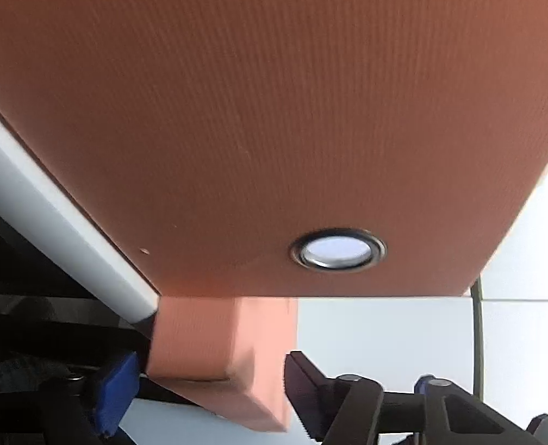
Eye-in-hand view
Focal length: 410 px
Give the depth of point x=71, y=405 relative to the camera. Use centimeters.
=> 7.8
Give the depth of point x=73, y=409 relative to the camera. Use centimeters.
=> 7.6
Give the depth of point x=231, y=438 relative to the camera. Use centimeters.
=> 61.7
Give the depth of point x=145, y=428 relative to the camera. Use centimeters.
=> 63.1
